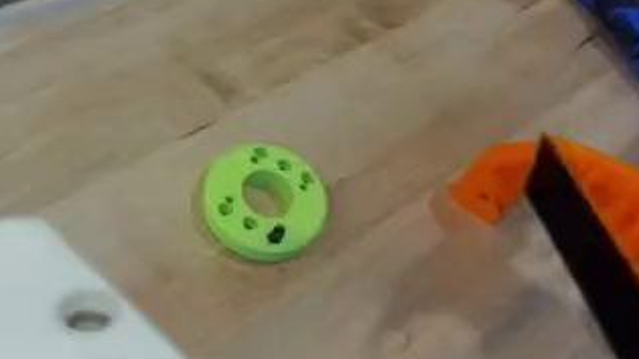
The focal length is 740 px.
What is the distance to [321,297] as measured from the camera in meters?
0.51

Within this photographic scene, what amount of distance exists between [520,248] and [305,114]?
0.19m

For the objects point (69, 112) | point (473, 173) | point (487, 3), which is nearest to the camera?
point (69, 112)

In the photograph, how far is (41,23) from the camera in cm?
56.4

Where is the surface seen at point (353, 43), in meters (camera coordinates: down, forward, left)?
(-0.119, 0.654, -0.029)

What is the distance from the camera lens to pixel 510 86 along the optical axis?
0.68m

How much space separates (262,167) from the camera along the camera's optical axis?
1.743 feet

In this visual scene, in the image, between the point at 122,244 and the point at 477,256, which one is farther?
the point at 477,256

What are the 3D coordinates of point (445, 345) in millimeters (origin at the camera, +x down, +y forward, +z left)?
(110, 526, -81)

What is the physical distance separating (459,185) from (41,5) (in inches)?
14.03

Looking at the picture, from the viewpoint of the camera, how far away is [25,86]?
528mm

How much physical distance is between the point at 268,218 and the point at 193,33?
189 millimetres

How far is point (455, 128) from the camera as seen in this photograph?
63.5 cm

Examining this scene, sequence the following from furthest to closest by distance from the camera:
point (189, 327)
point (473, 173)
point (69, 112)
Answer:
1. point (473, 173)
2. point (69, 112)
3. point (189, 327)

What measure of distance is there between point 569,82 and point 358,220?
0.27 m

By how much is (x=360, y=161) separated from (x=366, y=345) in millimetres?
147

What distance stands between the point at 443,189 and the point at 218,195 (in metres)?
0.18

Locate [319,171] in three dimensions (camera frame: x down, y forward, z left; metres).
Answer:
(-0.006, 0.569, 0.001)

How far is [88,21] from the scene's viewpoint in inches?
22.82

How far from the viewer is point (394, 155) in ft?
1.97

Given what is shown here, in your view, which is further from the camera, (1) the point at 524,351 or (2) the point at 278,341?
(1) the point at 524,351

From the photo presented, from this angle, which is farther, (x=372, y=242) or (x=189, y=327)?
(x=372, y=242)

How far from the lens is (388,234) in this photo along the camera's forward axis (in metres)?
0.56
